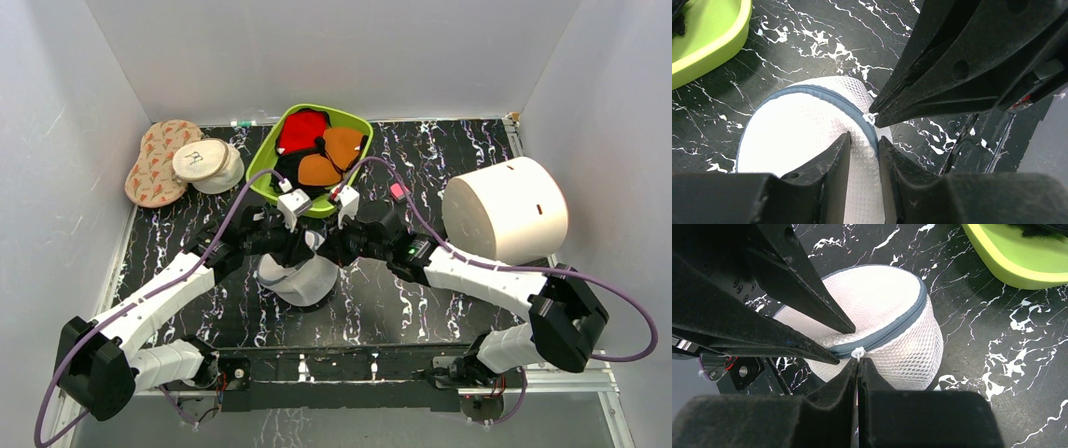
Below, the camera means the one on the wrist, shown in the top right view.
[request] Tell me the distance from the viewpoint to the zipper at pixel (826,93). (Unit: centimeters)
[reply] Its depth is about 15.3 centimeters.
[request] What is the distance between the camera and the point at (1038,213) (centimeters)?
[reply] Roughly 3.0 centimeters from the viewpoint.
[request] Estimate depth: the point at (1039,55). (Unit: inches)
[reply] 2.9 inches, roughly.
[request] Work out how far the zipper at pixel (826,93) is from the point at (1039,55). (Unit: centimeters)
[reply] My estimate is 12.3 centimeters.
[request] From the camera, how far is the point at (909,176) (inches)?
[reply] Roughly 2.9 inches from the viewpoint.
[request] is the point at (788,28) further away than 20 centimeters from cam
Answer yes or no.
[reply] yes
